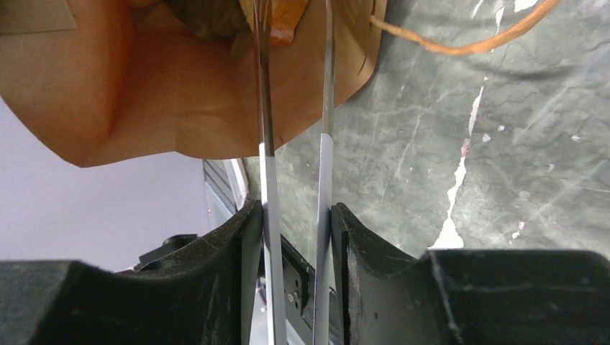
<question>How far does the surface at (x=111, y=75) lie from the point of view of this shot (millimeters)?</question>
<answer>Its depth is about 204 mm.</answer>
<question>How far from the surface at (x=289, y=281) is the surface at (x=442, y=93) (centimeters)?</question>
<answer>Best guess: 29.1 cm.</answer>
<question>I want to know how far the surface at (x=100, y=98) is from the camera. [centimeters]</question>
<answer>Looks like 19.8 cm.</answer>
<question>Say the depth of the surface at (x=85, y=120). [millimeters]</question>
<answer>The depth is 195 mm.</answer>
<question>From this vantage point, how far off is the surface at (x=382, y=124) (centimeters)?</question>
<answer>It's 21.1 cm away.</answer>
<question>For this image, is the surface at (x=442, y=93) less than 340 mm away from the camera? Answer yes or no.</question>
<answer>Yes</answer>
